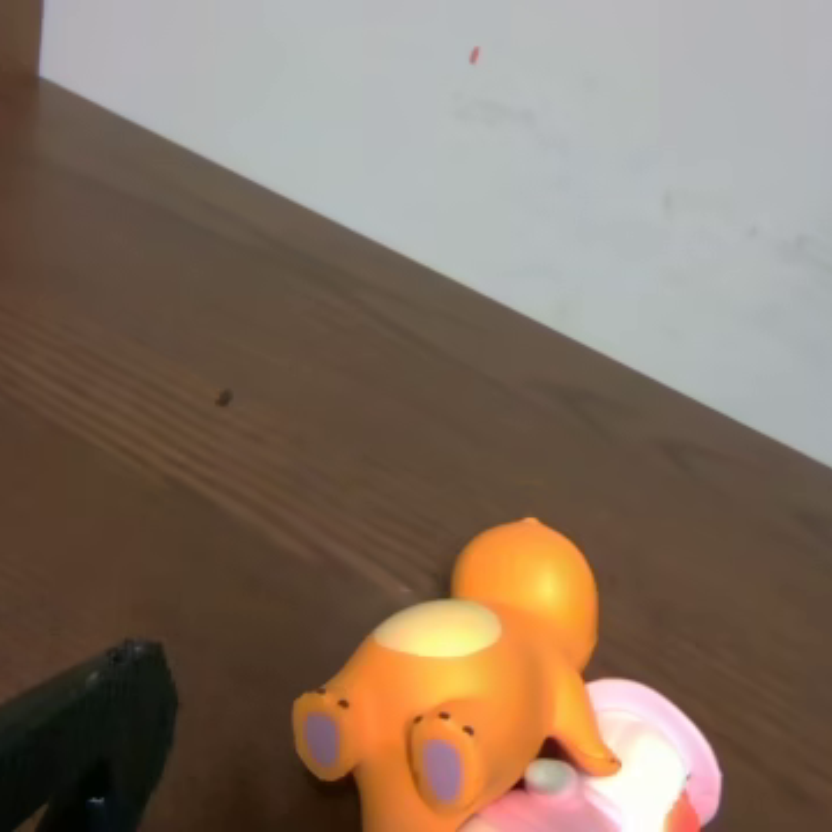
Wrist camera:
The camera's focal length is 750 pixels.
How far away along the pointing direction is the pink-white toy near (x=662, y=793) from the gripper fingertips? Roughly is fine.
The gripper's remaining advance to be level with the pink-white toy near (x=662, y=793) is 9 cm.
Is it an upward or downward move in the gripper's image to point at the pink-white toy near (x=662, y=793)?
For the jaws to point directly at the pink-white toy near (x=662, y=793), the camera frame direction is down.
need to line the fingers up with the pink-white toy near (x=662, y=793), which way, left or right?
For alignment with the pink-white toy near (x=662, y=793), the direction of travel is right.
